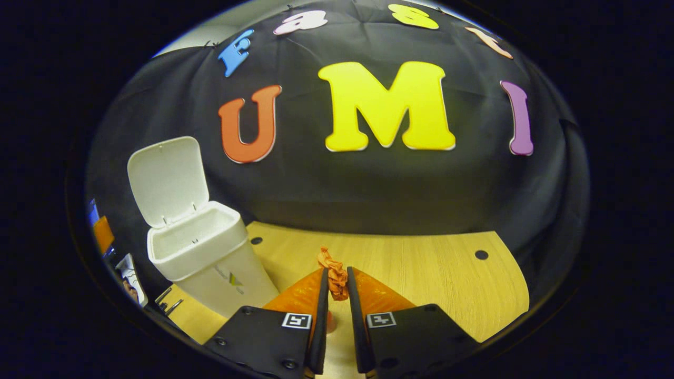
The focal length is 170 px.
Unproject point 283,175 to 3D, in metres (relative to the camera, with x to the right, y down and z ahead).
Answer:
(-0.193, -0.078, 0.570)

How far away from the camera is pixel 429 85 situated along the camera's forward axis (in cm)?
32.4

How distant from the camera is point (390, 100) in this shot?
0.380 meters

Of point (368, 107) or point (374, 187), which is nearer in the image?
point (368, 107)

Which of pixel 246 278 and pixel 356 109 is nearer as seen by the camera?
pixel 246 278

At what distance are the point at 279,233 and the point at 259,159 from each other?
36.1 centimetres

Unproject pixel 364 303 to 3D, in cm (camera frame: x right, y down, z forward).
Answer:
(1.5, 6.8, 7.3)

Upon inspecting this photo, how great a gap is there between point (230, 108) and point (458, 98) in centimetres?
85.9

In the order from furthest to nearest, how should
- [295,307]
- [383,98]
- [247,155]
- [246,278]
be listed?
[247,155] → [383,98] → [246,278] → [295,307]

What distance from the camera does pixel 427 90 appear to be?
33.4 cm

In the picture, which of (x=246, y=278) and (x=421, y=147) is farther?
(x=421, y=147)

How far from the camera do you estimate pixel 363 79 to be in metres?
0.373

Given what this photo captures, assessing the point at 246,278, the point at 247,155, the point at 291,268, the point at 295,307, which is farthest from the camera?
the point at 247,155

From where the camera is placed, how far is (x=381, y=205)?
531mm

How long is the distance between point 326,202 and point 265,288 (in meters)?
0.367

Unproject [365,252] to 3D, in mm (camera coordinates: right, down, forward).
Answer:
(93, 219, 527)

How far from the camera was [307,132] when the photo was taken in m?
0.485

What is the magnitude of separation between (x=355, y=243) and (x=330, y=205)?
0.597ft

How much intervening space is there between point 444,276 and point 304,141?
63.1 cm

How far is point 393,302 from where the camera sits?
0.234 feet

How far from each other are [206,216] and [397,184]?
548 millimetres

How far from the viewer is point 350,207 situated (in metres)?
0.560

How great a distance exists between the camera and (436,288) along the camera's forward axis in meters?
0.322
